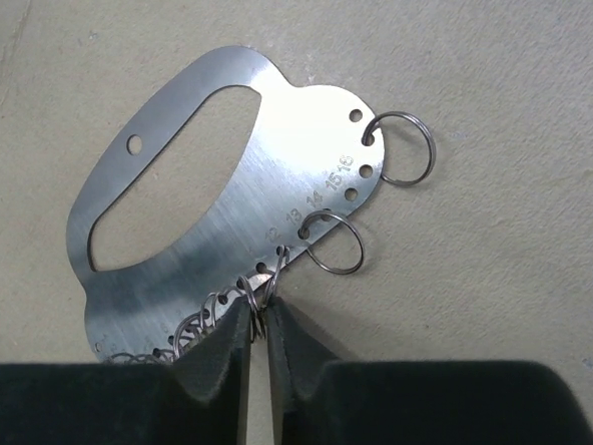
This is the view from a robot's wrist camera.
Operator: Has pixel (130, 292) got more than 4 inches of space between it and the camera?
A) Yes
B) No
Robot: A)
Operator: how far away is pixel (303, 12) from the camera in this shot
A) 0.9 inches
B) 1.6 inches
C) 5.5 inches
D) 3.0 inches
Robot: C)
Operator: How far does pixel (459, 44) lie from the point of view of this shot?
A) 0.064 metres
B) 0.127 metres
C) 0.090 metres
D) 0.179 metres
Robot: B)
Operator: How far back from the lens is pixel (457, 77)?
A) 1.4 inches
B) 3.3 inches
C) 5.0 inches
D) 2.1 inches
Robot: C)
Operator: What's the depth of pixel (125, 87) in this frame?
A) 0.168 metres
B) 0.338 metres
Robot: A)
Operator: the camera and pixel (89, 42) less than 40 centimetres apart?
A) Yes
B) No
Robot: A)
